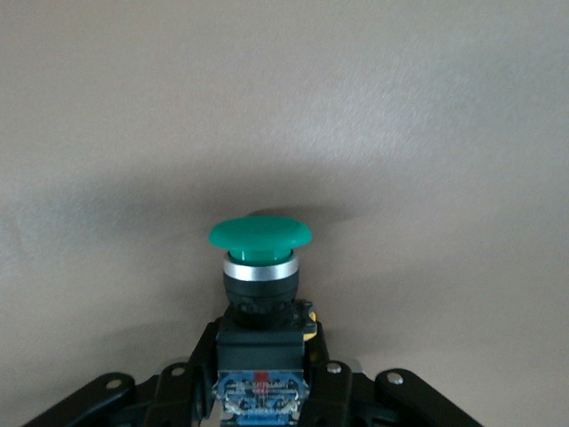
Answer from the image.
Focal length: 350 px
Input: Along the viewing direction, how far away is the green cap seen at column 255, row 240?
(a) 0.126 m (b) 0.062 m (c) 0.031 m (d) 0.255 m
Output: (a)
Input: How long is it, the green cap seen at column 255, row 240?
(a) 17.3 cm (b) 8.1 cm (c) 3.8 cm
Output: (c)
